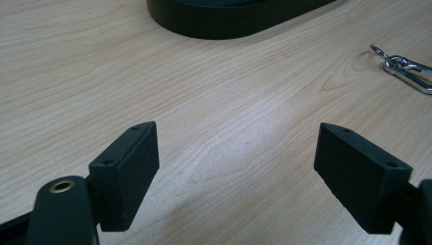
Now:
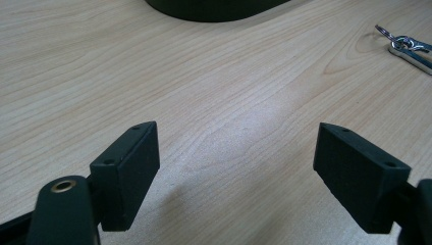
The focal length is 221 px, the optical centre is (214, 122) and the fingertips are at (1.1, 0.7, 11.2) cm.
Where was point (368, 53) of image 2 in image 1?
[364, 71]
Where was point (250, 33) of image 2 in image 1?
[252, 50]
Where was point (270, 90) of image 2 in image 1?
[271, 105]
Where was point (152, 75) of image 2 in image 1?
[159, 89]
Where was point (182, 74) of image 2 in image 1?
[188, 88]
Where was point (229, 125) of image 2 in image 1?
[232, 138]
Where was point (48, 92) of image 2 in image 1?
[60, 104]
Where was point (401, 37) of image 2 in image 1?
[395, 56]
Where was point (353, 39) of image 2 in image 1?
[349, 57]
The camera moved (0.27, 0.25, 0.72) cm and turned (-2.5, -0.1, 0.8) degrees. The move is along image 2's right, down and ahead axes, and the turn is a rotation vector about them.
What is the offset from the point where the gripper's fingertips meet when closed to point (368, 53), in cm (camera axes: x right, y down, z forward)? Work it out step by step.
Same point in image 1: (364, 71)
Lens distortion: small
With the camera's turn undone = (364, 71) rotated by (2.5, 0.1, -0.8) degrees = (365, 59)
Parallax in y = 59 - 53 = 6 px, too small to triangulate
Depth by eye: about 18.5 cm
Right of the camera = (x - centre x) * depth / focal length = (368 - 214) * 18.5 / 221 = 12.9 cm
Down from the camera = (y - centre y) * depth / focal length = (53 - 122) * 18.5 / 221 = -5.8 cm
From the fingertips = (right, down, depth) - fingertips = (12.9, -5.8, 18.5) - (1.1, 0.7, 11.2) = (11.8, -6.5, 7.3) cm
Would closing now pinch that exact spot? no
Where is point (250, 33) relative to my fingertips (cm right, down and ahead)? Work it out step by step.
Same point in image 1: (252, 50)
Lens distortion: small
With the camera's turn undone = (252, 50) rotated by (2.5, 0.1, -0.8) degrees = (252, 39)
Parallax in y = 39 - 33 = 6 px, too small to triangulate
Depth by eye: about 19.7 cm
Right of the camera = (x - centre x) * depth / focal length = (250 - 214) * 19.7 / 221 = 3.2 cm
Down from the camera = (y - centre y) * depth / focal length = (33 - 122) * 19.7 / 221 = -7.9 cm
From the fingertips = (right, down, depth) - fingertips = (3.2, -7.9, 19.7) - (1.1, 0.7, 11.2) = (2.1, -8.6, 8.5) cm
Would closing now pinch that exact spot? no
